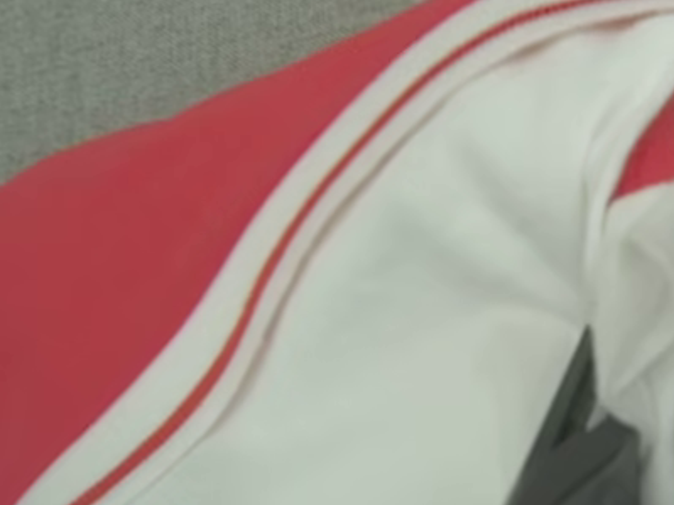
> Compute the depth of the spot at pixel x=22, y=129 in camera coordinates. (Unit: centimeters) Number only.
21.7
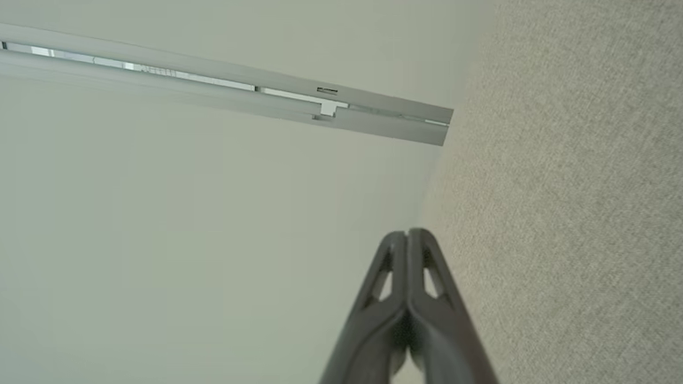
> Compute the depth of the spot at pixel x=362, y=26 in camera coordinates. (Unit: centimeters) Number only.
69.4
